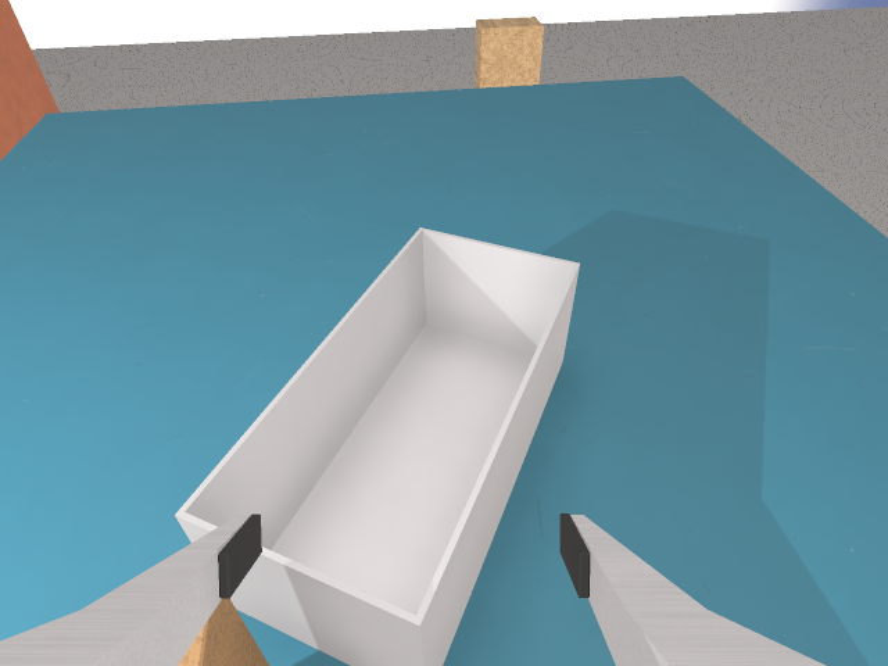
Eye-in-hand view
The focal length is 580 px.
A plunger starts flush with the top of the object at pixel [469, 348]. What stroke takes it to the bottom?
roughly 8.2 cm

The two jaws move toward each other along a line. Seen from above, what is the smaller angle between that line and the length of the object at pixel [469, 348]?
roughly 67°

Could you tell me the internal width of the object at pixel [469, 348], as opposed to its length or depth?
roughly 10.3 cm

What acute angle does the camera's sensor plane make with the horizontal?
roughly 48°

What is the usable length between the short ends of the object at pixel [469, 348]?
roughly 22.6 cm

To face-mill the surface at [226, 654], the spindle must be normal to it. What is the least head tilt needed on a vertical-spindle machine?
roughly 90°

